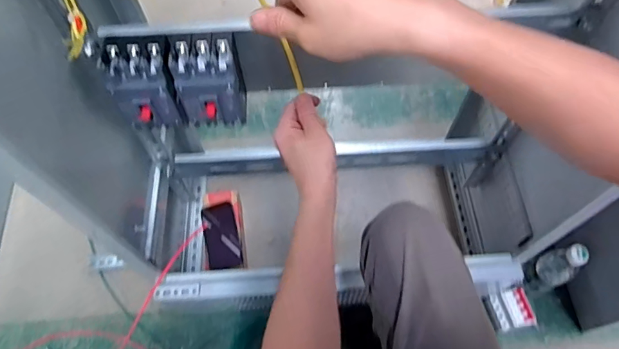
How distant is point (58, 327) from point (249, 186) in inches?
20.52

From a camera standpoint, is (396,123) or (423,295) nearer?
(423,295)

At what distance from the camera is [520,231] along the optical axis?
79.0cm

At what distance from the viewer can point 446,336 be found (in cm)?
52.4

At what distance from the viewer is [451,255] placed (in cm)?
56.5

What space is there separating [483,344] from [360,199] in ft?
1.97

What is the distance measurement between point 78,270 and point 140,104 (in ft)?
1.92

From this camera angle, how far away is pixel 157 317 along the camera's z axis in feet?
3.02

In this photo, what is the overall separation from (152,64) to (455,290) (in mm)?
465

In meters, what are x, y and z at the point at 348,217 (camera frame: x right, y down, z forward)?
(0.098, 0.110, 1.088)

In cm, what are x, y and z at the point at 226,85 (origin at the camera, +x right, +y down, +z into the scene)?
(-10.1, -10.8, 52.7)

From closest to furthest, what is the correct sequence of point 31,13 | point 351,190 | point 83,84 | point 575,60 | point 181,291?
point 575,60 < point 31,13 < point 83,84 < point 181,291 < point 351,190

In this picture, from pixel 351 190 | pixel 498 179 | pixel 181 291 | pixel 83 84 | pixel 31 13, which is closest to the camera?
pixel 31 13

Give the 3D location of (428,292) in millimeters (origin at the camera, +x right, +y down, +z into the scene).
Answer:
(147, 145, 531)

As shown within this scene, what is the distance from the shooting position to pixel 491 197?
0.92 meters

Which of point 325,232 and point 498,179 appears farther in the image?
point 498,179

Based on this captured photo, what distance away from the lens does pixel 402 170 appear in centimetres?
110.6

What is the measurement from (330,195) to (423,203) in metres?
0.62

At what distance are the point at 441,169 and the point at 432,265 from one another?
0.58 m

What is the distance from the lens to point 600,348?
2.949ft

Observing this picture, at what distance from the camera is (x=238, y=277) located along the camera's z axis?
0.82 meters

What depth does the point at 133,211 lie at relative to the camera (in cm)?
77.1
